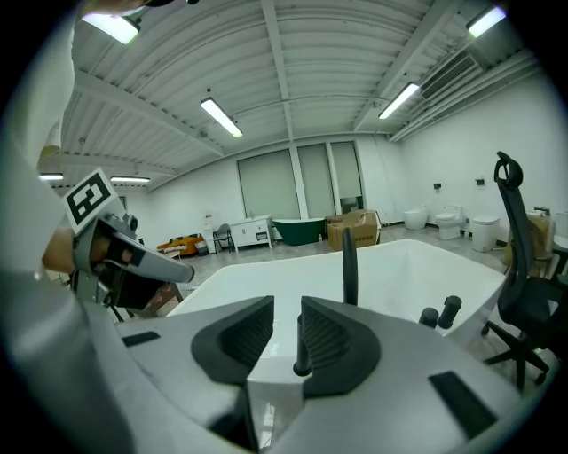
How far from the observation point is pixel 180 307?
49.2 cm

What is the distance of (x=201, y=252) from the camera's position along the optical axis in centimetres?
351.4

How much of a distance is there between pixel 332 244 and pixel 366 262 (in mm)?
1695

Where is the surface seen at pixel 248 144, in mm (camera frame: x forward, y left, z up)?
(3184, 1005, 2307)

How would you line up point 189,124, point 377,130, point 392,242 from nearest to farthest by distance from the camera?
point 392,242, point 189,124, point 377,130

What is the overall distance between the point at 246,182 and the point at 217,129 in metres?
1.587

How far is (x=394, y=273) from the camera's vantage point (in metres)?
0.778

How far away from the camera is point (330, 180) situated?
348.3 cm

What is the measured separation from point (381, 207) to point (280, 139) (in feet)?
10.814

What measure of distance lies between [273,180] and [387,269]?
3.436m

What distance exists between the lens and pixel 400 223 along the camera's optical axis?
3208mm

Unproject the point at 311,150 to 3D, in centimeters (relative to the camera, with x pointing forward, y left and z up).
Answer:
(336.1, -71.1, 222.9)

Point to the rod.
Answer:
(303, 346)

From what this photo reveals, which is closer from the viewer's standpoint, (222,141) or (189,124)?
(189,124)

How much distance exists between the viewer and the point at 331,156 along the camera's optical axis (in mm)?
3240

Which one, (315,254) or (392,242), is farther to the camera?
(315,254)

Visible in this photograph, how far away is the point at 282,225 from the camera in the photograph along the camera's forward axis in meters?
3.159

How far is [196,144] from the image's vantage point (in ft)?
8.407
